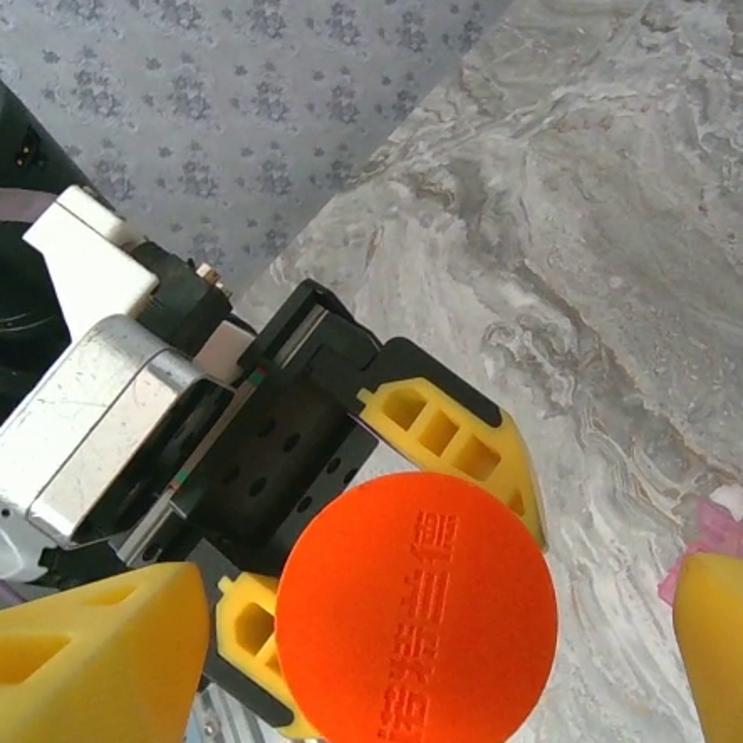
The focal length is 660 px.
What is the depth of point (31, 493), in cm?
12.0
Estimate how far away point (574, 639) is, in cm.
39.3
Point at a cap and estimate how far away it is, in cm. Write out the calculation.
Position in the image: (415, 609)
Edge pixels: (275, 607), (555, 607)
Span in pixels = 555 - 275 = 280 px
Real span ≈ 4.9 cm
Distance = focal length · real span / span in pixels = 660 · 4.9 / 280 = 11.6 cm
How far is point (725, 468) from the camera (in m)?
0.39
